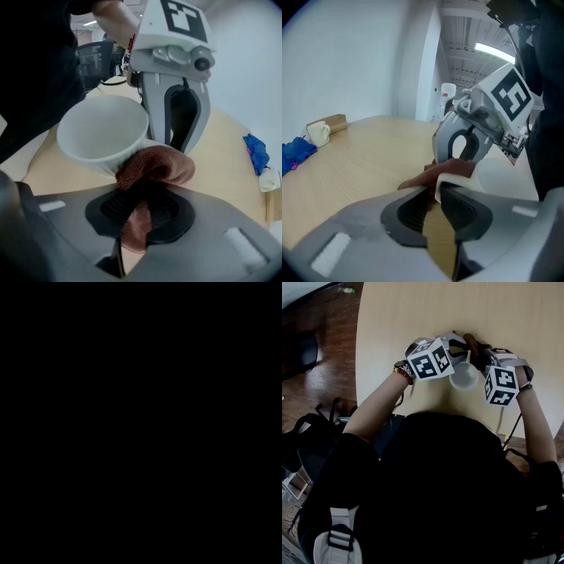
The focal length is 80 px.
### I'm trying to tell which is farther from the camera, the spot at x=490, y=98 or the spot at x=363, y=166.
spot at x=363, y=166

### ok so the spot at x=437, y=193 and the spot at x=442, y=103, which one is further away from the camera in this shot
spot at x=442, y=103

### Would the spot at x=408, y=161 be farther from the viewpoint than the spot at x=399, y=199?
yes

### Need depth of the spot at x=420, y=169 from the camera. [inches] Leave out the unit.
8

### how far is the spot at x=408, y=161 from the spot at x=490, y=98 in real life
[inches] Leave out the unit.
9

